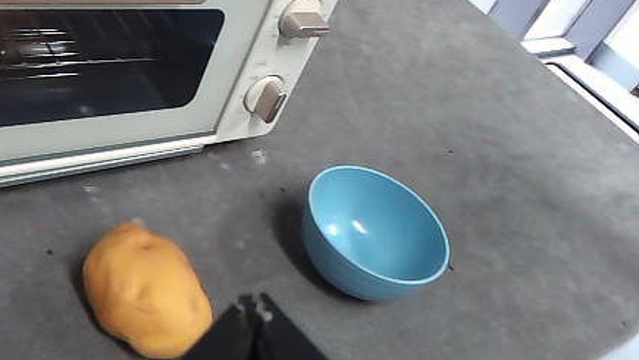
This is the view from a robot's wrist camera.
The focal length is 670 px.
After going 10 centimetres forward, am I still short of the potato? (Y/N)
Y
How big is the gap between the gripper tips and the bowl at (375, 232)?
44.9 centimetres
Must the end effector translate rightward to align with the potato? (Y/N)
N
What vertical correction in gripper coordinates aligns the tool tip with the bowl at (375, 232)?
down: 16.6 centimetres
